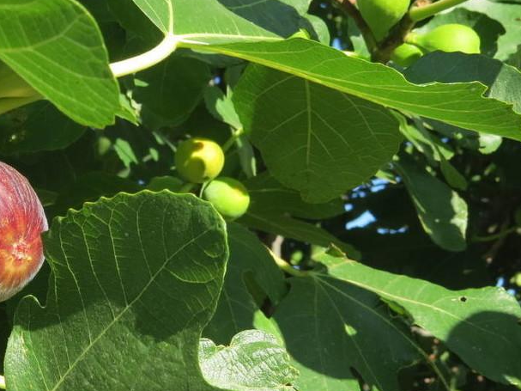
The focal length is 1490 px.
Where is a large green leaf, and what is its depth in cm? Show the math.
Pixel: (315, 132)
Opposite edges: (233, 95), (384, 163)
Span in pixels = √((384 - 233)² + (163 - 95)²) = 166 px
Real span ≈ 7.5 cm
Distance from the camera = focal length · real span / span in pixels = 1490 · 7.5 / 166 = 67.3 cm
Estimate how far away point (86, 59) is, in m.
0.445
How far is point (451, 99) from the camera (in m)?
0.536
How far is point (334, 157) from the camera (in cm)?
67.6
